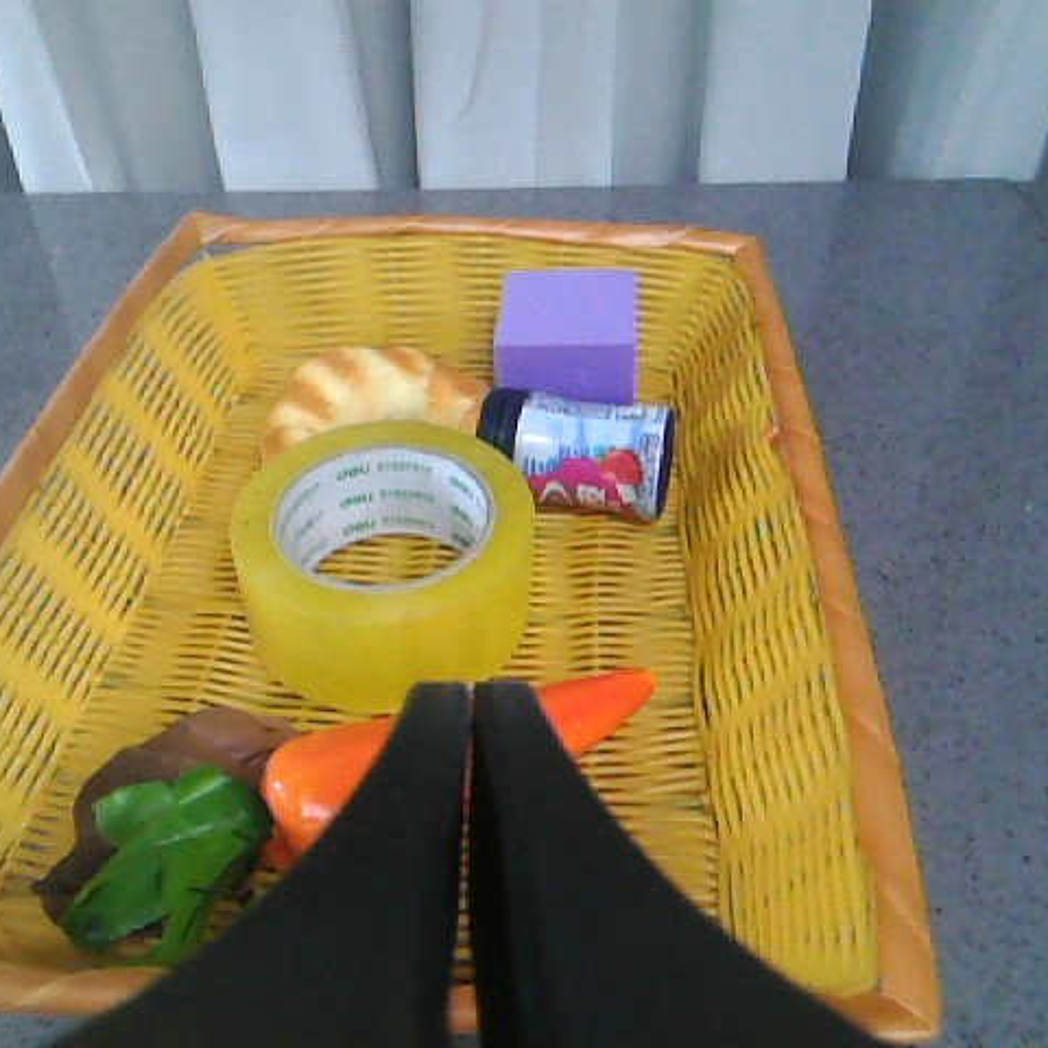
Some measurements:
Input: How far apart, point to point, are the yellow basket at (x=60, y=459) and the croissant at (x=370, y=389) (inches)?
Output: 5.2 inches
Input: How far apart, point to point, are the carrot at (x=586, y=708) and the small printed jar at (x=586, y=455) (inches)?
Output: 4.4 inches
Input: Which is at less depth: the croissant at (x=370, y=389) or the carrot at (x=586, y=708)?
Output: The carrot
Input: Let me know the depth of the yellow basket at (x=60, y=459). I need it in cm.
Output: 39.3 centimetres
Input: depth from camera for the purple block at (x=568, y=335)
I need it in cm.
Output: 44.7 centimetres
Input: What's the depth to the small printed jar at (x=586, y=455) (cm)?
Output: 42.2 centimetres
